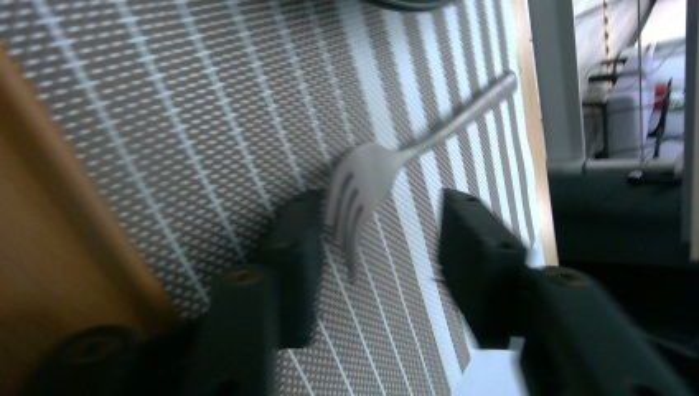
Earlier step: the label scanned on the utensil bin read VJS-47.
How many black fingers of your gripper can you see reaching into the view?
Two black gripper fingers are visible.

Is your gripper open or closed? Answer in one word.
Open

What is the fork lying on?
The fork is lying on a grey and white striped mat.

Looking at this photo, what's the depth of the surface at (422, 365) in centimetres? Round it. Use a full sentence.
The surface at (422, 365) lies at roughly 16cm from the camera.

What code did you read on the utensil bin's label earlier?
The label on the utensil bin read VJS-47.

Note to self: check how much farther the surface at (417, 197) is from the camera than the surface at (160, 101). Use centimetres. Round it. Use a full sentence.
The distance from the camera to the surface at (417, 197) exceeds that to the surface at (160, 101) by 7cm.

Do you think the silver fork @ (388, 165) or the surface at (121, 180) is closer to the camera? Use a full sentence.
In the comparison between the silver fork @ (388, 165) and the surface at (121, 180), the closer to the camera is the surface at (121, 180).

